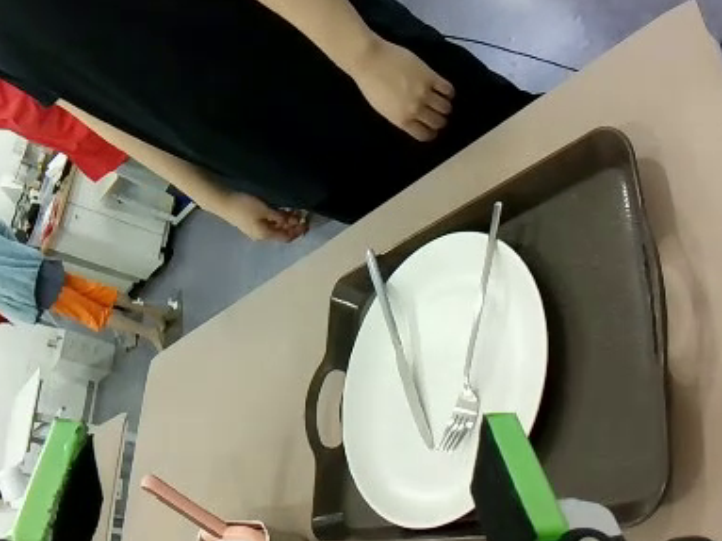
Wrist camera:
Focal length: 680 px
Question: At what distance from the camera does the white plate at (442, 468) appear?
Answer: Roughly 0.542 m from the viewpoint.

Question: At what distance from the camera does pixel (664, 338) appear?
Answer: Roughly 0.413 m from the viewpoint.

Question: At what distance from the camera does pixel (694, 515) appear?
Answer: Roughly 0.366 m from the viewpoint.

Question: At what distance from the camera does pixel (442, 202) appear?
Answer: Roughly 0.684 m from the viewpoint.

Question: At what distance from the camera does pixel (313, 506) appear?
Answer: Roughly 0.703 m from the viewpoint.

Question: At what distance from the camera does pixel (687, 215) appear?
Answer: Roughly 0.438 m from the viewpoint.

